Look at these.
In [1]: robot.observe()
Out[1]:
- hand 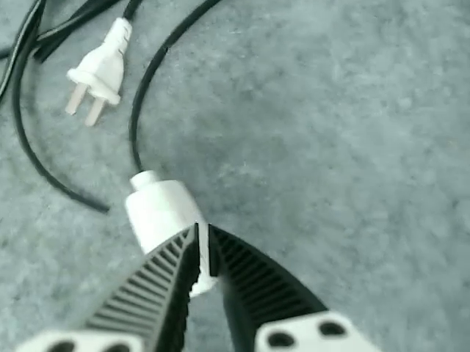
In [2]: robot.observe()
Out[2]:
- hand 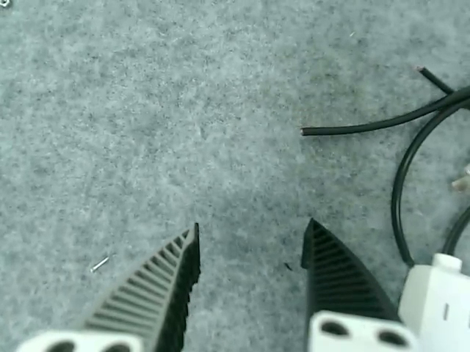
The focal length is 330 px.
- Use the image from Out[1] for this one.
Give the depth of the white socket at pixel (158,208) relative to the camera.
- 14.6 cm
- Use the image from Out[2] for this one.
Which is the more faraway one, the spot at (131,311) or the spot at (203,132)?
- The spot at (203,132)
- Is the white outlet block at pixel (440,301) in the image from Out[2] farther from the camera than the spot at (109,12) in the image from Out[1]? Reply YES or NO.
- NO
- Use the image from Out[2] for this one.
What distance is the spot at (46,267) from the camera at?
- 15.3 cm
